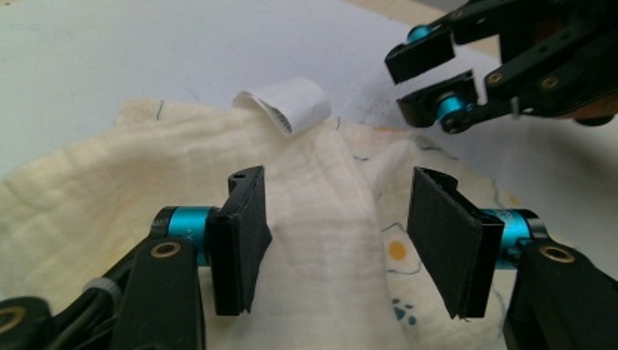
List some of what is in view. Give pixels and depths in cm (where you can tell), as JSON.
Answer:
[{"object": "cream egg-printed muslin cloth", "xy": [319, 243], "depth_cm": 14.0}, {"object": "tag", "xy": [288, 104]}]

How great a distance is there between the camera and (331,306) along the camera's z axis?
117 millimetres

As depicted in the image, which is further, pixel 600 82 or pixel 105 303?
pixel 600 82

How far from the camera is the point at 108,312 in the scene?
62 mm

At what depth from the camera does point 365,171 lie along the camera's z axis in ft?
0.574

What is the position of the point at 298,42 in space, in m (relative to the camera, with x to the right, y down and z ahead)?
(-0.009, -0.110, 0.266)

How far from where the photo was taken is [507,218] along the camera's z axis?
77mm

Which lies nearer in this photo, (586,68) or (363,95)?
(586,68)

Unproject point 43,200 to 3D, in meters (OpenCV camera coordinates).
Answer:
(-0.102, 0.010, 0.122)

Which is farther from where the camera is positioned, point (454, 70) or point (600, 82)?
point (454, 70)

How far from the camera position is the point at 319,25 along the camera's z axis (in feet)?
0.935

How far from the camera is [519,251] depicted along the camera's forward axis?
7.4cm

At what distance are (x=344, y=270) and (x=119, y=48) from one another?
226mm

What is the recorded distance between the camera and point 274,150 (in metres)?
0.171

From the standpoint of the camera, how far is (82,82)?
0.679 feet

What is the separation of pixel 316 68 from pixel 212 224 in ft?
0.650

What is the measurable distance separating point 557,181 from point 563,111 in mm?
82

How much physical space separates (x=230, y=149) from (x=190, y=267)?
0.110 metres
